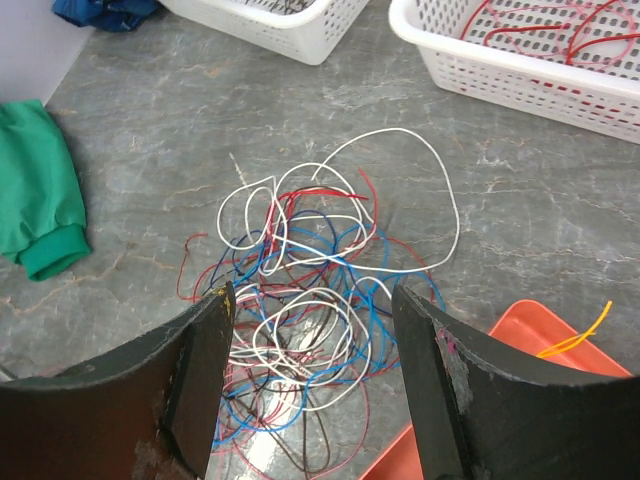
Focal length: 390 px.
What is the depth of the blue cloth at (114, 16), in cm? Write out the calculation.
Physical size ~ 13.0 cm
Edge pixels: (60, 16), (147, 16)
Size in pixels = 147 - 60 = 87 px
Distance = focal length * physical size / size in pixels = 390 * 13.0 / 87 = 58.3 cm
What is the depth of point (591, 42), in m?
0.380
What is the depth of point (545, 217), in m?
0.351
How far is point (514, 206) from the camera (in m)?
0.361
